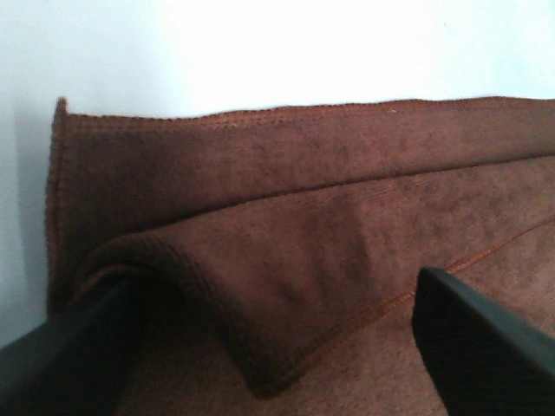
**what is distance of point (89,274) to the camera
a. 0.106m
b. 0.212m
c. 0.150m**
a. 0.106m

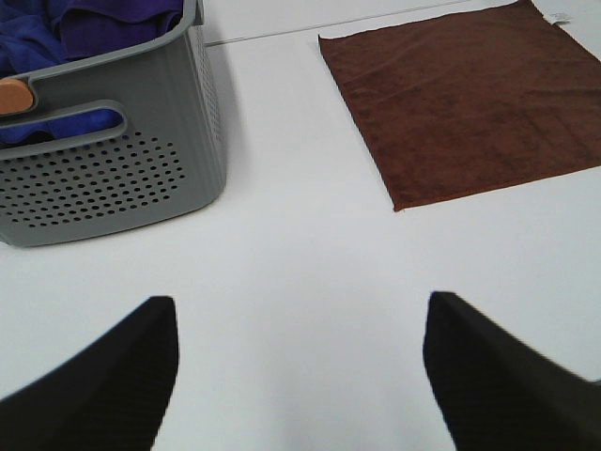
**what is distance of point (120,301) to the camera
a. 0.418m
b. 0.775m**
a. 0.418m

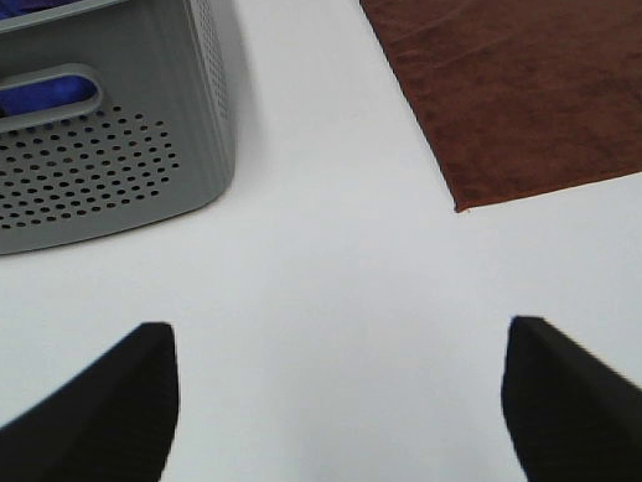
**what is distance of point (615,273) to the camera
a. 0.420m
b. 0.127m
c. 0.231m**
a. 0.420m

